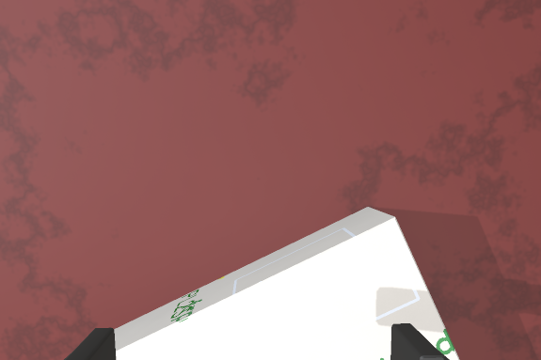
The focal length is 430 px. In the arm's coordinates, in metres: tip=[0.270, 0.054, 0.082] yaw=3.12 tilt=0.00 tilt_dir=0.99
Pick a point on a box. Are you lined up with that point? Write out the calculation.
Box: pixel (276, 351)
Where the gripper would land: (252, 257)
Error right in the picture ~ 0.012 m
Error up in the picture ~ -0.041 m
Picture right, in the arm's axes = (cos(yaw), sin(yaw)) = (cos(3.12), sin(3.12)) = (-1.000, 0.022)
Picture up, in the arm's axes = (-sin(yaw), cos(yaw)) = (-0.022, -1.000)
Move = error right * picture right + error up * picture up = 0.012 * (-1.000, 0.022) + (-0.041) * (-0.022, -1.000) = (-0.011, 0.041) m
New position = tip + move = (0.270, 0.054) + (-0.011, 0.041) = (0.259, 0.095) m
Distance to move = sqrt((-0.011)**2 + 0.041**2) = 0.042 m
Lined up (within 0.02 m)? 0.042 >= 0.02, so no
